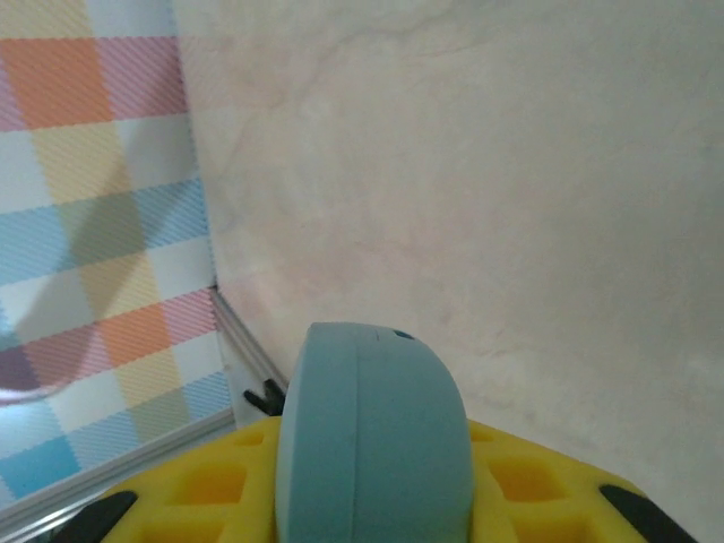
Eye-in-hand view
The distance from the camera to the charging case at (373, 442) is 6.4 centimetres.
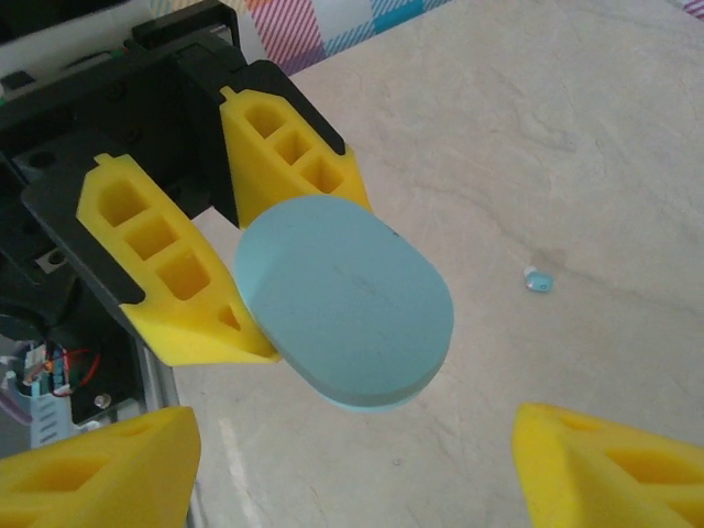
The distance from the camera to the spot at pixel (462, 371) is 36.4 centimetres.
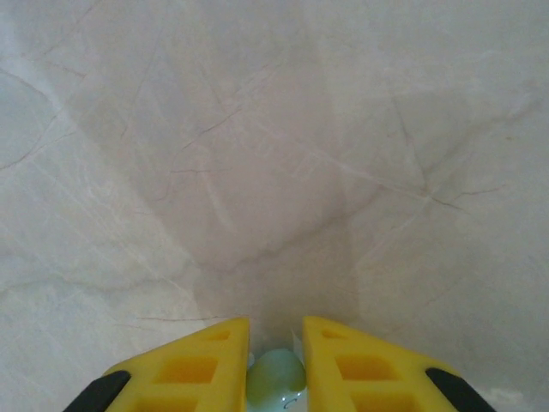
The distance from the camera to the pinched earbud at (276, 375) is 8.4 centimetres.
